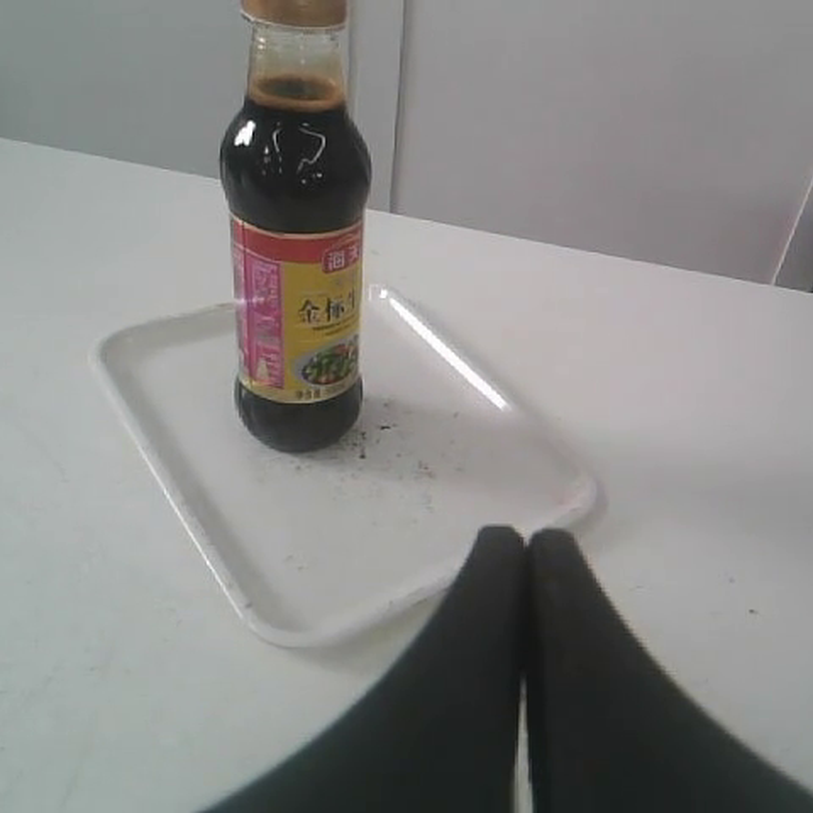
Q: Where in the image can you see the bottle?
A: (298, 254)
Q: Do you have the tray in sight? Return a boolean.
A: True
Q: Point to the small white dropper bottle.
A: Not in the image.
